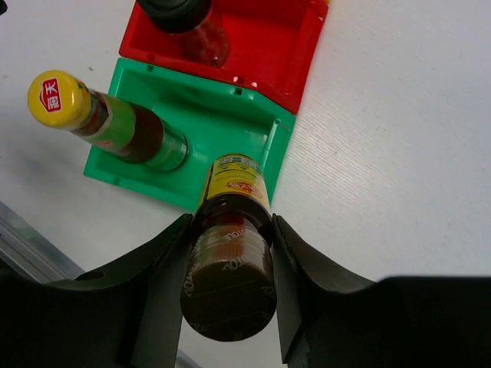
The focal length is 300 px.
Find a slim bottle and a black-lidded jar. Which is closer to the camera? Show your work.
Slim bottle: pixel (123, 128), depth ≈ 21.7 cm
Black-lidded jar: pixel (193, 21), depth ≈ 25.6 cm
Depths: 21.7 < 25.6
Closer to the camera: slim bottle
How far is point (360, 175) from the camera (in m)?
0.33
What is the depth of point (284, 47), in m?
0.34
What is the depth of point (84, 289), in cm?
4.7
